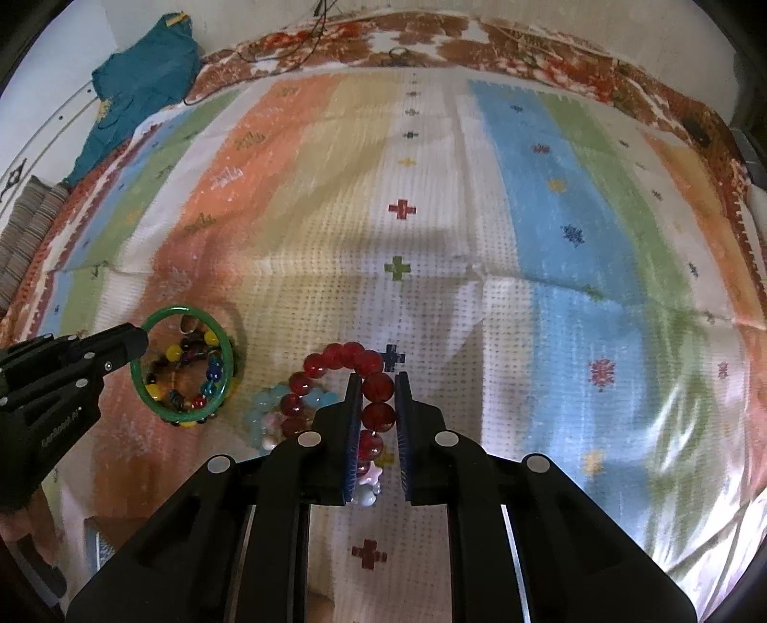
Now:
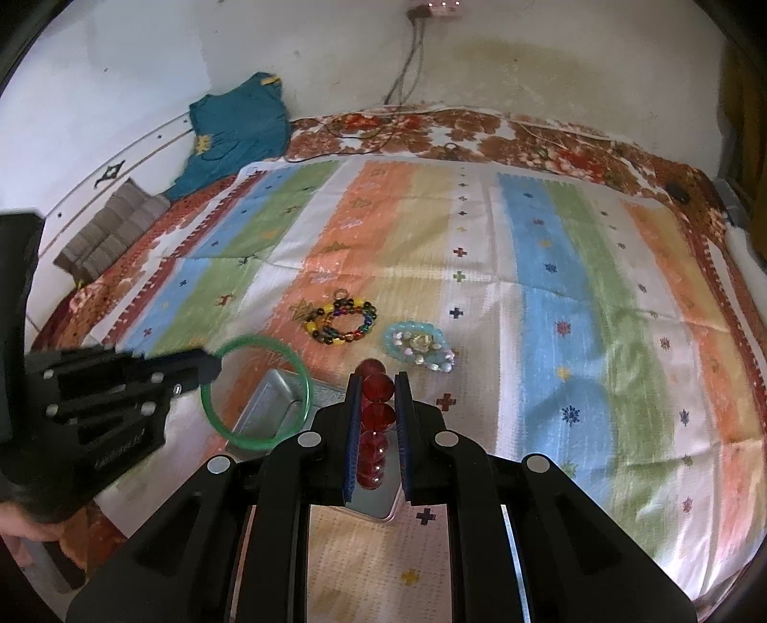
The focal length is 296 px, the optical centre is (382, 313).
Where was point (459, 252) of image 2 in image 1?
[400, 209]
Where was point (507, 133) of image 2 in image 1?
[479, 36]
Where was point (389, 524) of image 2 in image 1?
out of view
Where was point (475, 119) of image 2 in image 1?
[433, 21]
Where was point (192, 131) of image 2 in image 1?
[97, 99]
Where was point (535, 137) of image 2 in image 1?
[517, 42]
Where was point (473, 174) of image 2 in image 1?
[430, 79]
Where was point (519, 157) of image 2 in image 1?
[497, 63]
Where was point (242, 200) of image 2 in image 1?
[125, 169]
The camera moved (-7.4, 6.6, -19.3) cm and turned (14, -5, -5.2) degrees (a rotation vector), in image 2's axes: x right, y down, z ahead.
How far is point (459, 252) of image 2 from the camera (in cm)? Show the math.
Same point in image 1: (400, 209)
Lens distortion: small
Without the rotation = (400, 209) rotated by (-14, 5, 5.2) degrees = (430, 288)
Shift in y = 288 − 252 = 36 px
Pixels from centre = 288 − 313 = -25 px
Depth = (focal length × move down − pixels from centre × move ahead) ÷ shift = (296 × 6.6 − (-25) × (-19.3)) ÷ 36 = (1953.6 − 482.5) ÷ 36 = 1471.1 ÷ 36 = 40.9 cm
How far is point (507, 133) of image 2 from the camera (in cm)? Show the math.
Same point in image 1: (479, 36)
Lens distortion: too large to triangulate
Depth ≈ 68.8 cm
